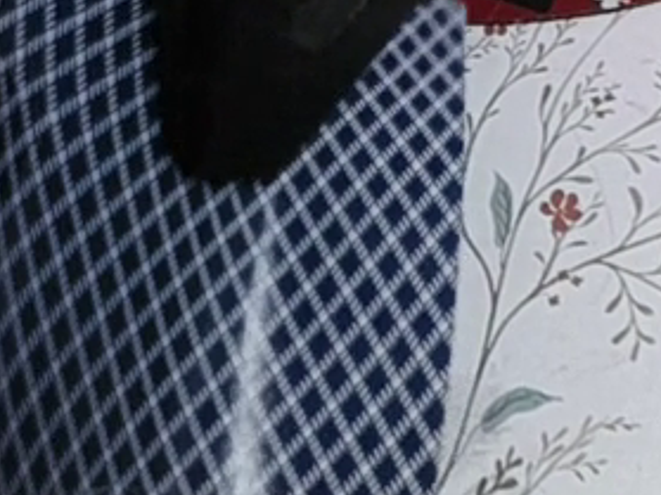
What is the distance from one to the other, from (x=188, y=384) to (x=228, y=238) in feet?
0.05

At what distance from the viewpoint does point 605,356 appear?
255mm

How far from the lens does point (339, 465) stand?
0.258ft

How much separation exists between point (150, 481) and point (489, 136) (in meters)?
0.25

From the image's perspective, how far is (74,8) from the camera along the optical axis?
7.2 cm

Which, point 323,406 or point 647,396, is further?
point 647,396

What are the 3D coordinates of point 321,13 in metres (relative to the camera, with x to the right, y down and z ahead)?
(-0.001, -0.023, 0.077)

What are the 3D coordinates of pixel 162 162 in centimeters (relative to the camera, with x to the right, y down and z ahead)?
(-1.6, -0.8, 7.8)

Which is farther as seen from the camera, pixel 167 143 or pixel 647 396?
pixel 647 396

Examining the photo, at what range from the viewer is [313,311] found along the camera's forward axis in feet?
0.27

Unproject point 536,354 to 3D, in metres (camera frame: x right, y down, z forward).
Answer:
(0.068, 0.036, 0.261)

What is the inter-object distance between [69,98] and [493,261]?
0.22 meters

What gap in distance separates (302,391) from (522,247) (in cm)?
21.0

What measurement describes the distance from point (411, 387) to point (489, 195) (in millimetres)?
211

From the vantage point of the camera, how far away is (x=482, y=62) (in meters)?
0.31

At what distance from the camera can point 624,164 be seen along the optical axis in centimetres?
28.0

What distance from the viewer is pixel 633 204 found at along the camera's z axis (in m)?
0.27

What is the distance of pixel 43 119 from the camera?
0.07 m

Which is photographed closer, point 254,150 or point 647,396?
point 254,150

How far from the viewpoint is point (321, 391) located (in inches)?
3.14

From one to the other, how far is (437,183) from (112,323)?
0.134ft
